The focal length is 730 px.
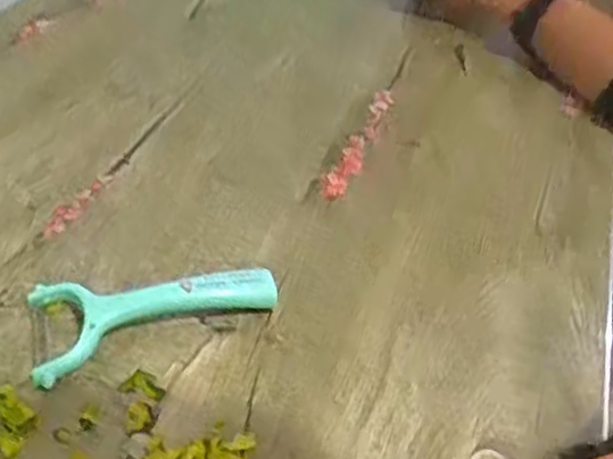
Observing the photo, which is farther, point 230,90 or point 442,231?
point 230,90

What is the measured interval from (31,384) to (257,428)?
11.9 cm

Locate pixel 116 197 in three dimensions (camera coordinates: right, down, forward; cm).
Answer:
(-13.2, -2.3, 51.0)

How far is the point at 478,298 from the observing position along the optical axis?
470mm

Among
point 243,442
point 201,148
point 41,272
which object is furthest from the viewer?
point 201,148

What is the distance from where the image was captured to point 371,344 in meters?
0.43

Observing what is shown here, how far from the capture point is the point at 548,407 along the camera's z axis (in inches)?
15.84

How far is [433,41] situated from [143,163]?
0.35m

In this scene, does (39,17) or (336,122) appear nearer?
(336,122)

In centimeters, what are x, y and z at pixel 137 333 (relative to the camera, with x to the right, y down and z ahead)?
(-9.6, 5.9, 41.7)

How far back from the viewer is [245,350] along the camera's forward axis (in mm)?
414

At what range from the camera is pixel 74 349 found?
0.39 meters

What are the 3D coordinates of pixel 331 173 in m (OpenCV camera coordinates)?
(0.019, -0.043, 0.559)

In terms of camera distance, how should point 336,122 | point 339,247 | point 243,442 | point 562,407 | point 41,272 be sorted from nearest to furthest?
point 243,442, point 562,407, point 41,272, point 339,247, point 336,122

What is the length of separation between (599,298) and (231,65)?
0.38 metres

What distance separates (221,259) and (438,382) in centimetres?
15.8

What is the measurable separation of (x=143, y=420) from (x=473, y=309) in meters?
0.21

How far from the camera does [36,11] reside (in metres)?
0.72

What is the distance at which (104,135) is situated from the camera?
0.56 m

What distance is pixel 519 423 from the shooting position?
0.39m

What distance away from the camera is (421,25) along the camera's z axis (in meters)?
0.73

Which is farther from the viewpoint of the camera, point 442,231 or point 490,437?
point 442,231

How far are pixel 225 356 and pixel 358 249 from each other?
0.13 meters
